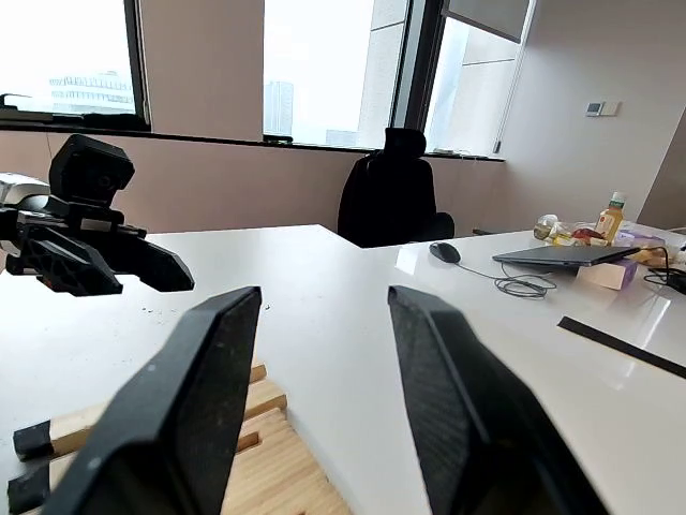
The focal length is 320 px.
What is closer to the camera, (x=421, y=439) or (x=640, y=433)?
(x=421, y=439)

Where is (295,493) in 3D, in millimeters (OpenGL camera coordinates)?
(-33, -172, -259)

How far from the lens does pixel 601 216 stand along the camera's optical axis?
3.487ft

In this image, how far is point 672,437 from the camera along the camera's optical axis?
0.37 m

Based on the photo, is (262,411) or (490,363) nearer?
(490,363)

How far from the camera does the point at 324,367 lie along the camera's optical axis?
43.3 centimetres

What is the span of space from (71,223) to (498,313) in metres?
0.64

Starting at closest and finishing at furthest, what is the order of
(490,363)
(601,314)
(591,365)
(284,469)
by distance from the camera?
(490,363)
(284,469)
(591,365)
(601,314)

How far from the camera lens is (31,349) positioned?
0.41 m

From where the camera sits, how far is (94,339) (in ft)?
1.44

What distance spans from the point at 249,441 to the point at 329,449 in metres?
0.08

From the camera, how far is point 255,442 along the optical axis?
0.30 meters

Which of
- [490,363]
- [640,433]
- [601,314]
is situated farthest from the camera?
[601,314]

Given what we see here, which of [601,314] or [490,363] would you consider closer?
[490,363]

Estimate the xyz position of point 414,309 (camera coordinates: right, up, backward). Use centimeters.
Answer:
(1.9, -0.8, -8.0)

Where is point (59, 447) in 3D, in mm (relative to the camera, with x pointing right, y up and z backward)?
(-248, -153, -287)

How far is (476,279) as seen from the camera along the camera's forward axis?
0.77m

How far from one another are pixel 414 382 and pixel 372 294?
0.56 meters

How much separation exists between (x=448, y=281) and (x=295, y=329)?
1.315ft

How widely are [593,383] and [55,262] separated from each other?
614 mm

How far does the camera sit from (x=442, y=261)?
33.58 inches

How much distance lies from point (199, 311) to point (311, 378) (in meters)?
0.36

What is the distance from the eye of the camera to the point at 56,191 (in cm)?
27.3
